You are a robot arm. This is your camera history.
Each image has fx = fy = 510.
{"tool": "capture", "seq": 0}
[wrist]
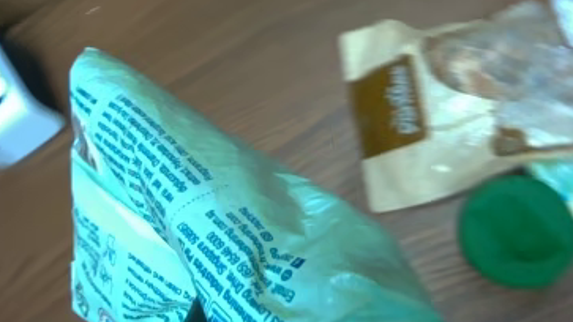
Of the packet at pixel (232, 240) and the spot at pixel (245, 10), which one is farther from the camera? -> It's the spot at pixel (245, 10).
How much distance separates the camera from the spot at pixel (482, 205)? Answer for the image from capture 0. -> 12.3 in or so.
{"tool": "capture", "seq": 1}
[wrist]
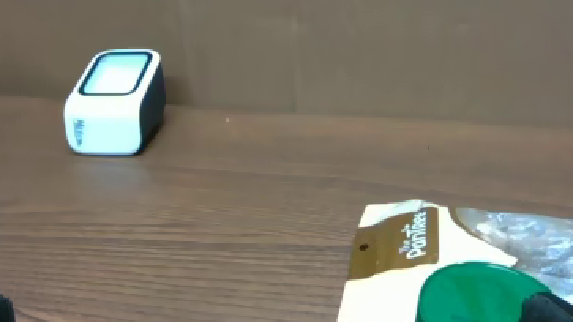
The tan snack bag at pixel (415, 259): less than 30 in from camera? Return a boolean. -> True
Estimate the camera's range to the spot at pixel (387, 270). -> Somewhere near 13.6 in.
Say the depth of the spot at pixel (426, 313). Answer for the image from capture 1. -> Estimated at 9.1 in.
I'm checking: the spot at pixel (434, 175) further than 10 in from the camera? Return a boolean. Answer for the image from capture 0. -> True
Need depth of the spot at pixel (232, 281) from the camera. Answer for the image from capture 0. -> The camera is 3.0 in from the spot at pixel (232, 281).
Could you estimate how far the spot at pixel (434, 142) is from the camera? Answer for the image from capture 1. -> That's 21.9 in.
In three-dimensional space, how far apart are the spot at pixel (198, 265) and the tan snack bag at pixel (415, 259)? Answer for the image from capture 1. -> roughly 6.4 in
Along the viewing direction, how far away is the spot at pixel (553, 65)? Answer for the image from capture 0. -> That's 13.7 in.
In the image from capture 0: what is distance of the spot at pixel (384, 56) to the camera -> It's about 15.7 in away.
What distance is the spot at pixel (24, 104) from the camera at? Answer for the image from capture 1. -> About 28.6 in from the camera.
